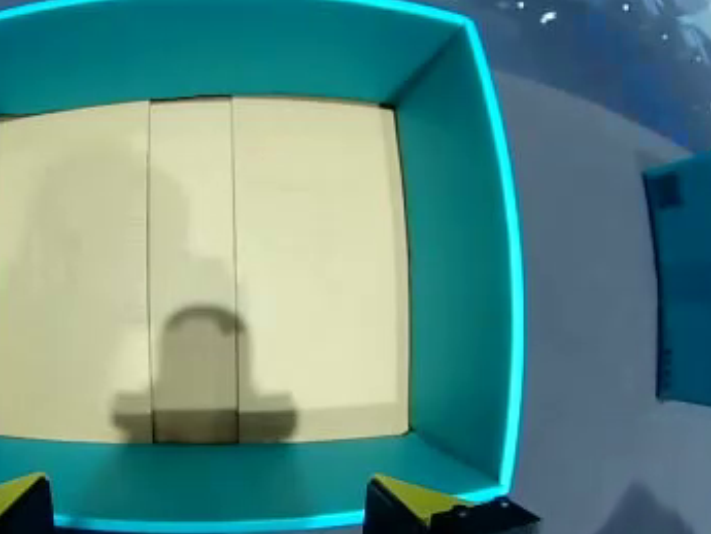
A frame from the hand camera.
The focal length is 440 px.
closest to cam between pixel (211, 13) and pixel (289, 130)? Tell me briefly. Between pixel (289, 130) and pixel (211, 13), the nearer to the camera turns out to be pixel (211, 13).
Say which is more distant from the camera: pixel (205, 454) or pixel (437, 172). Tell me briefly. Of pixel (205, 454) and pixel (437, 172), the more distant from the viewpoint is pixel (437, 172).
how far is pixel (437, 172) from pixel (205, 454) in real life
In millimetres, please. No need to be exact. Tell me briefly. The real-world distance between pixel (205, 454) and pixel (437, 172) is approximately 265 mm.
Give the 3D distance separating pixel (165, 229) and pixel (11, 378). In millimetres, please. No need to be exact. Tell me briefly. Measured in 3D, the distance from pixel (165, 229) to pixel (11, 378) is 175 mm.
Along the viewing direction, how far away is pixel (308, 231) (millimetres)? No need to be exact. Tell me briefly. Pixel (308, 231) has a depth from the camera of 345 mm.
